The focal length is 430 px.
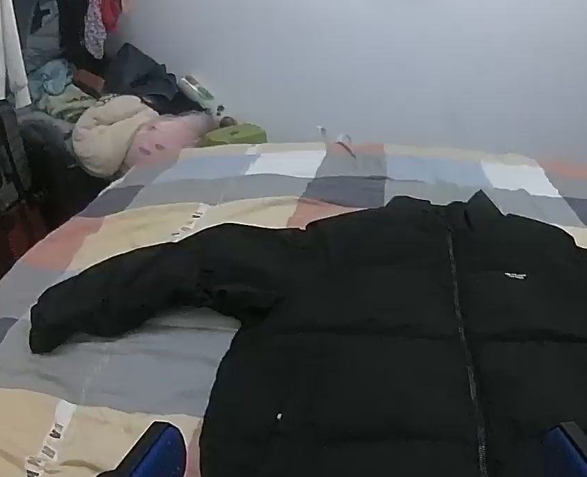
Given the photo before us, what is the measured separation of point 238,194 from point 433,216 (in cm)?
47.2

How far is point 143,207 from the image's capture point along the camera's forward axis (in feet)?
3.375

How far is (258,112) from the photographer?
2.244 metres

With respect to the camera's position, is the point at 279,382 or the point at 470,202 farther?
the point at 470,202

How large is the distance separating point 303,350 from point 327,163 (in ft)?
2.368

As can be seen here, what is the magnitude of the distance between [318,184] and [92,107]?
1.469m

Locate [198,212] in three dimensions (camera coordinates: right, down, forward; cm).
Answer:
(-21.6, -6.3, 96.6)

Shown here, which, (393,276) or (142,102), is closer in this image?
(393,276)

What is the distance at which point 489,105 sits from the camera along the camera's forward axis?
1.956 metres

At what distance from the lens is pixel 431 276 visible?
0.637 metres

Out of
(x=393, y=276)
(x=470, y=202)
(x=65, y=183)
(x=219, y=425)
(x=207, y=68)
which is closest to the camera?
(x=219, y=425)

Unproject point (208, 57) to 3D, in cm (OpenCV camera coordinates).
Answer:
(-47.6, -96.8, 213.2)

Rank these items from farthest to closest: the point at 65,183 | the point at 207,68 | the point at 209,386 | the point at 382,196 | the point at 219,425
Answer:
the point at 207,68
the point at 65,183
the point at 382,196
the point at 209,386
the point at 219,425

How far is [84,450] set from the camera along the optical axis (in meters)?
0.455

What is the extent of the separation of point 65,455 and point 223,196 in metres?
0.692

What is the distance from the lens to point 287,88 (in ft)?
7.066

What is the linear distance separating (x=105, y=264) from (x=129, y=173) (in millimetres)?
661

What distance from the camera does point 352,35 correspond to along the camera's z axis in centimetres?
194.7

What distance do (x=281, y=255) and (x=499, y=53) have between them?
1.779 meters

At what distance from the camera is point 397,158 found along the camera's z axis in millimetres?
1158

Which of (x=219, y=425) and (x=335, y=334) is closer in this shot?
(x=219, y=425)

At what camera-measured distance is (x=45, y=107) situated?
5.980 ft

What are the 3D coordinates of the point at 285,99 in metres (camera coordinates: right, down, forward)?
(-0.057, -0.728, 2.186)
